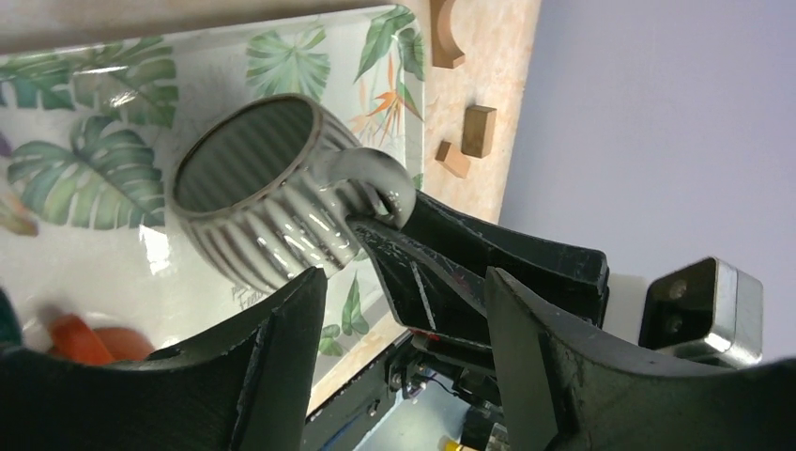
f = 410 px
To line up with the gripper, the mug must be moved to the right in this image.
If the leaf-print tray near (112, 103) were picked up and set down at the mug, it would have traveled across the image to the right.
